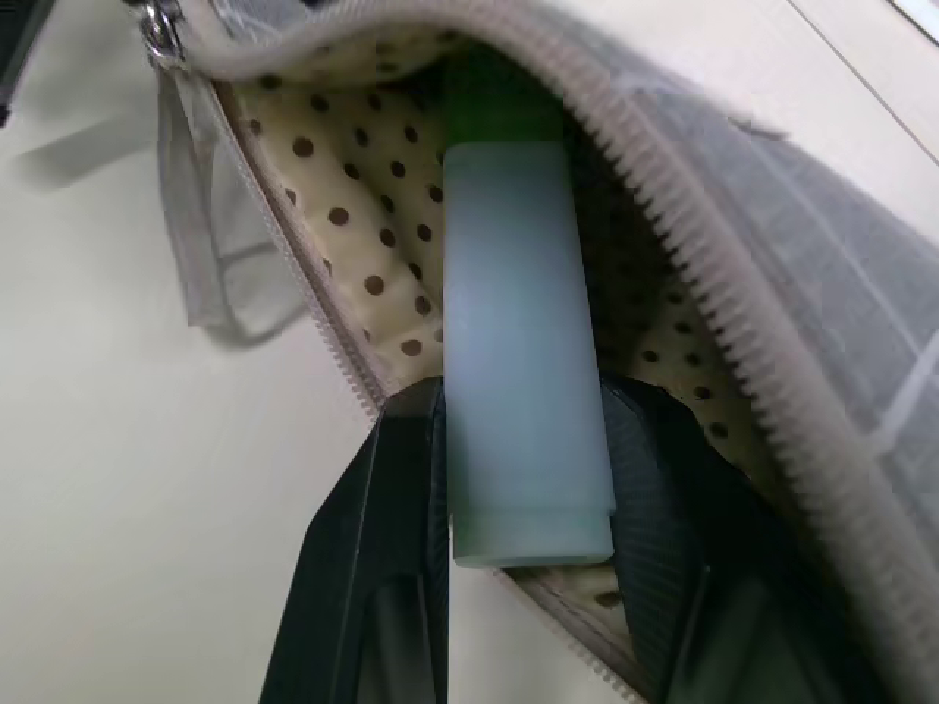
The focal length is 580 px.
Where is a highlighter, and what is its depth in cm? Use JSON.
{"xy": [521, 352], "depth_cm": 8.5}
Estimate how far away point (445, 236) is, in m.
0.093
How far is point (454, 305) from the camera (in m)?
0.088
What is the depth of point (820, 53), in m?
0.248
